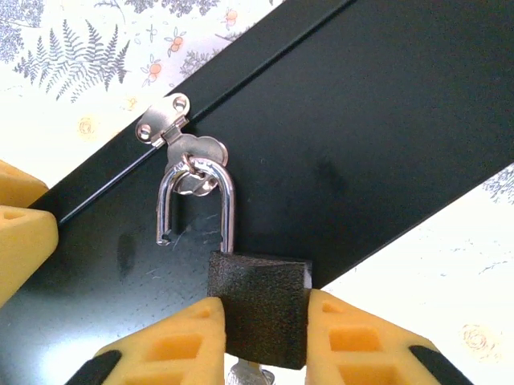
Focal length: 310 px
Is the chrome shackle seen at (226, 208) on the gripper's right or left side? Left.
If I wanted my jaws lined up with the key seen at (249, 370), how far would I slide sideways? Left 4 mm.
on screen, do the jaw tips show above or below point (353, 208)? Below.
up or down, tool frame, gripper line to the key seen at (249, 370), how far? Down 9 mm.
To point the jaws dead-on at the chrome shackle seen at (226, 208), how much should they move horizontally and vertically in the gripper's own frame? Left 11 mm, up 24 mm.
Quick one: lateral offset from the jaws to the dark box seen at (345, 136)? Right 28 mm.
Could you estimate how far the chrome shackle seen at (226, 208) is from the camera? About 100 mm.
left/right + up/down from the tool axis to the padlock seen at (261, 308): Left 1 mm, up 9 mm.
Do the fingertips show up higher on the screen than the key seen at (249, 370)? Yes.
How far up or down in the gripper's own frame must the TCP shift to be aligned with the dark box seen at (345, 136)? Up 45 mm.
